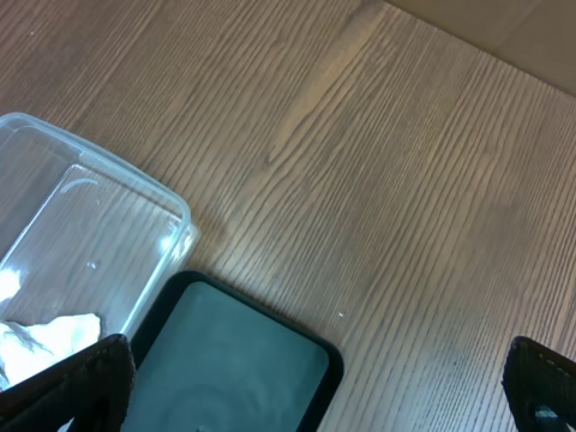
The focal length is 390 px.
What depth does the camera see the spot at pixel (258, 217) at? About 42.7 cm
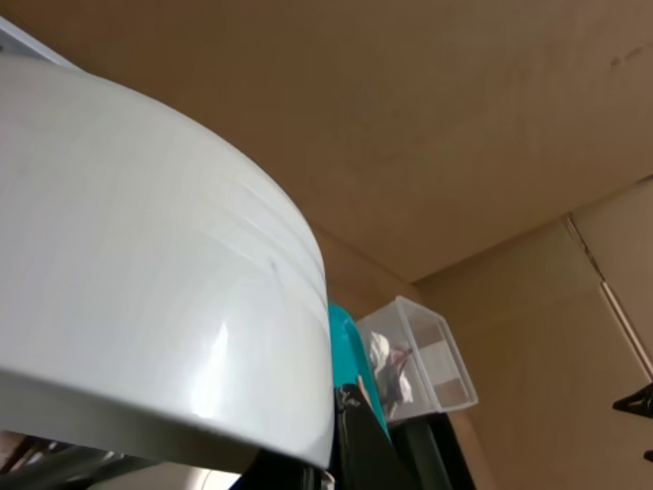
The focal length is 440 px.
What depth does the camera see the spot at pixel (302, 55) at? About 47.3 cm
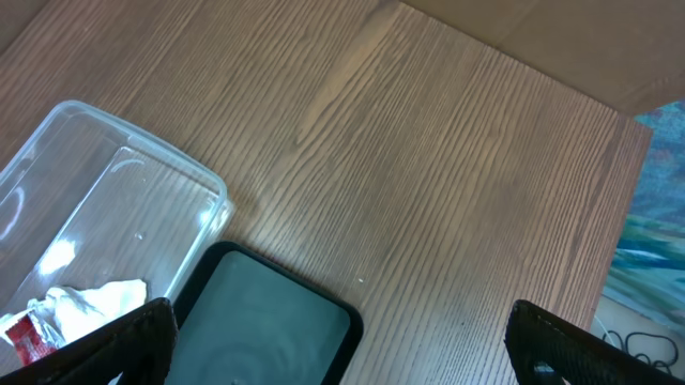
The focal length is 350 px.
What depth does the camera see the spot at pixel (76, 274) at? About 38.6 cm
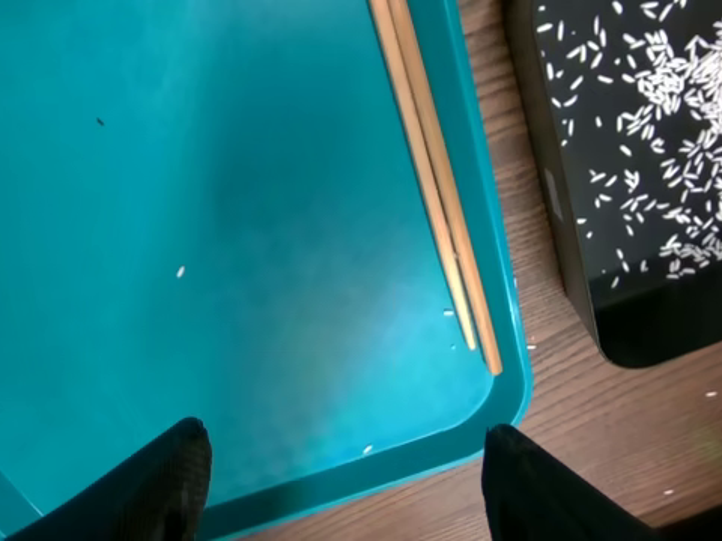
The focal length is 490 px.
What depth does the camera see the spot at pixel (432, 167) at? About 21.7 cm
